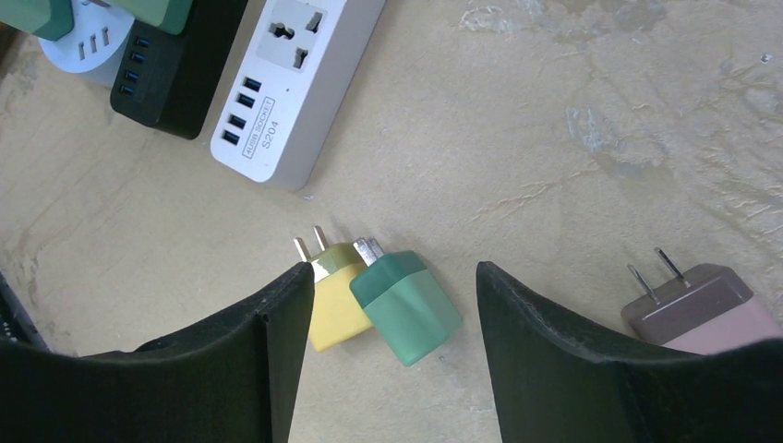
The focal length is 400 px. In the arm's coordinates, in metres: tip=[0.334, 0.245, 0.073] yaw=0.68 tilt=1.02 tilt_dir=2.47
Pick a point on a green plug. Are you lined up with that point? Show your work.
Green plug: pixel (53, 20)
Going straight down, the gripper lands at: (434, 267)
Gap right in the image ≈ -0.245 m
Gap up in the image ≈ 0.162 m
Image right, in the arm's axes = (cos(yaw), sin(yaw)) = (cos(0.68), sin(0.68)) = (0.778, 0.629)
Image up, in the arm's axes = (-sin(yaw), cos(yaw)) = (-0.629, 0.778)
Move = gap right × image right + gap up × image up = -0.245 × (0.778, 0.629) + 0.162 × (-0.629, 0.778) = (-0.293, -0.028) m
Goal = tip + move = (0.334, 0.245) + (-0.293, -0.028) = (0.041, 0.217) m
Length of the move = √((-0.293)² + (-0.028)²) = 0.294 m
Lined up (within 0.02 m)? 0.294 ≥ 0.02, so no
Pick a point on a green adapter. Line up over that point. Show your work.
Green adapter: pixel (403, 300)
Going straight down, the gripper lands at: (434, 267)
Gap right in the image ≈ -0.009 m
Gap up in the image ≈ -0.014 m
Image right, in the arm's axes = (cos(yaw), sin(yaw)) = (cos(0.68), sin(0.68)) = (0.778, 0.629)
Image up, in the arm's axes = (-sin(yaw), cos(yaw)) = (-0.629, 0.778)
Move = gap right × image right + gap up × image up = -0.009 × (0.778, 0.629) + (-0.014) × (-0.629, 0.778) = (0.002, -0.017) m
Goal = tip + move = (0.334, 0.245) + (0.002, -0.017) = (0.336, 0.228) m
Length of the move = √(0.002² + (-0.017)²) = 0.017 m
Lined up before moving (within 0.02 m)? 0.017 < 0.02, so yes
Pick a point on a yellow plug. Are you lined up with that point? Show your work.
Yellow plug: pixel (338, 322)
Going straight down, the gripper lands at: (434, 267)
Gap right in the image ≈ -0.044 m
Gap up in the image ≈ -0.026 m
Image right, in the arm's axes = (cos(yaw), sin(yaw)) = (cos(0.68), sin(0.68)) = (0.778, 0.629)
Image up, in the arm's axes = (-sin(yaw), cos(yaw)) = (-0.629, 0.778)
Move = gap right × image right + gap up × image up = -0.044 × (0.778, 0.629) + (-0.026) × (-0.629, 0.778) = (-0.018, -0.048) m
Goal = tip + move = (0.334, 0.245) + (-0.018, -0.048) = (0.316, 0.197) m
Length of the move = √((-0.018)² + (-0.048)²) = 0.051 m
Lined up (within 0.02 m)? 0.051 ≥ 0.02, so no
